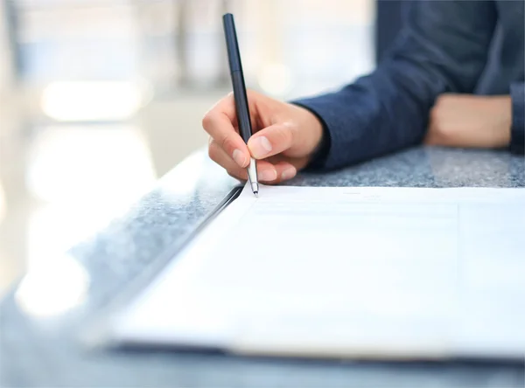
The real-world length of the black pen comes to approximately 0.133 m.
